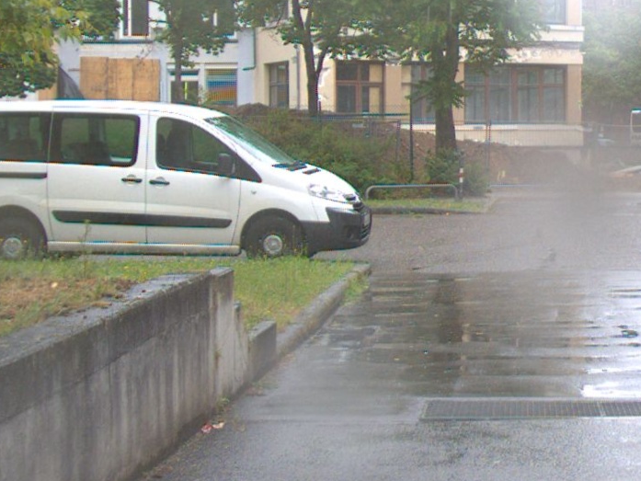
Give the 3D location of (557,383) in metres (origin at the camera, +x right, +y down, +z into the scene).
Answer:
(1.55, 0.90, 9.71)

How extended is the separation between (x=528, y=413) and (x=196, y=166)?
31.0 feet

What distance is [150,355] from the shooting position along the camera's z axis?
7.07 m

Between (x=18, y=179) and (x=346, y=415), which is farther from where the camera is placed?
(x=18, y=179)

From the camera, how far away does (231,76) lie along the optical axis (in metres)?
67.4

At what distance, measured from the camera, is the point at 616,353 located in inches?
432

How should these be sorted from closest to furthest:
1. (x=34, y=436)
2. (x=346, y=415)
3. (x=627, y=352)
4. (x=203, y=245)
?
(x=34, y=436) → (x=346, y=415) → (x=627, y=352) → (x=203, y=245)

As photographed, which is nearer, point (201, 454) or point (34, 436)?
point (34, 436)

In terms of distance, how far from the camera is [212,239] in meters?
17.5

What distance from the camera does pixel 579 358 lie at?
10561 millimetres

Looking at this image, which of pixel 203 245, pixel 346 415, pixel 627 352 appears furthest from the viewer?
pixel 203 245

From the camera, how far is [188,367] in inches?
311

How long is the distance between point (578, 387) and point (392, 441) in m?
2.01

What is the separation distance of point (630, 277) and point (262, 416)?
7745 millimetres

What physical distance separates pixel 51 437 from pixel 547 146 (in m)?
60.7

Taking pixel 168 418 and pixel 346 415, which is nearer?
pixel 168 418

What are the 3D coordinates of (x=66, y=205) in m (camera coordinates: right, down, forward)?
(-2.87, -0.40, 17.68)

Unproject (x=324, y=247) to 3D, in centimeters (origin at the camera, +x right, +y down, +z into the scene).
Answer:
(5, 8, 1733)

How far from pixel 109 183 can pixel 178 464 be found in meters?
10.3

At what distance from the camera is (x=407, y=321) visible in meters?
13.0

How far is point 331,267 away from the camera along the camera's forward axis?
15.9 meters

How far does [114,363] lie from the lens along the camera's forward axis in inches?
257

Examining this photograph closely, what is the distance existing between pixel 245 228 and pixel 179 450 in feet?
32.3
